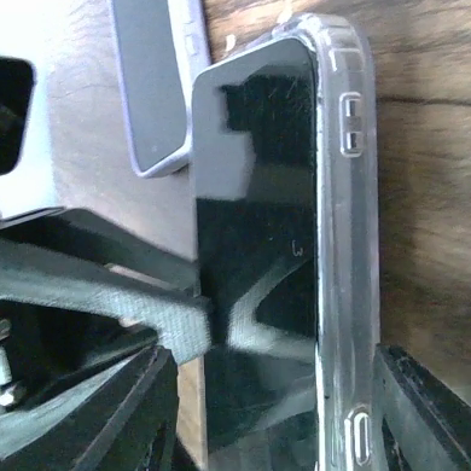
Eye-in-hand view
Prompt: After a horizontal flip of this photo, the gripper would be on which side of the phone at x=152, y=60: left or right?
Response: left

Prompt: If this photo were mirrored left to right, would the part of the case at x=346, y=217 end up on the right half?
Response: no

